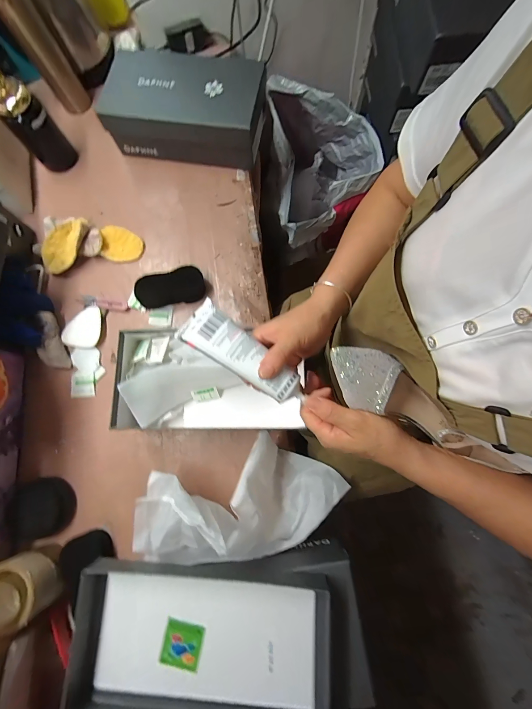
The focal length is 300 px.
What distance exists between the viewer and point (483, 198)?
0.704 feet

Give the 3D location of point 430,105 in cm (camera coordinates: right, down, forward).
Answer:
(15.7, -23.8, 28.2)

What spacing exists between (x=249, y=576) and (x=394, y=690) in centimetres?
136.2

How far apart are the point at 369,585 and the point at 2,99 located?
5.500 feet

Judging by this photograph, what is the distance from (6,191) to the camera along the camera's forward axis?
0.562 m

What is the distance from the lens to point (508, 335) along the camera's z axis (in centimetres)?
22.0

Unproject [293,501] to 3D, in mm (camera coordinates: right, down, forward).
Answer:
(45, 235, 473)

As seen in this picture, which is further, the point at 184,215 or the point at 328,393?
the point at 184,215

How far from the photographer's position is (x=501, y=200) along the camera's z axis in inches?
8.07

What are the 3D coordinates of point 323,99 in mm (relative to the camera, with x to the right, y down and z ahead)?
(133, -596, 691)

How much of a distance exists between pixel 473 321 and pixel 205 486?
433 mm

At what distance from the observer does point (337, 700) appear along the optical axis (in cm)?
36.1

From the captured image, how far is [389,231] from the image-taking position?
0.352 metres

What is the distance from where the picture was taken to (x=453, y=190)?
0.794 feet

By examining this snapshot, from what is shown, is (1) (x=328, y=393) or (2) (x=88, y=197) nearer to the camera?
(1) (x=328, y=393)

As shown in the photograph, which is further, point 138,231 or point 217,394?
point 138,231

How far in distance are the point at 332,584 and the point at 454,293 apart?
0.382 meters

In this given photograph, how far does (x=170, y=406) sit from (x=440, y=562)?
1.223 metres

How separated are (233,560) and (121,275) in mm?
533

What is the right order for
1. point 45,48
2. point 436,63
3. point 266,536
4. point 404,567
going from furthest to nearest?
point 404,567, point 45,48, point 436,63, point 266,536

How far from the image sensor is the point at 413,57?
25.96 inches

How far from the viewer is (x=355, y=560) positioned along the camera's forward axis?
3.841ft

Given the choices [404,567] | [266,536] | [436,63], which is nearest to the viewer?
[266,536]
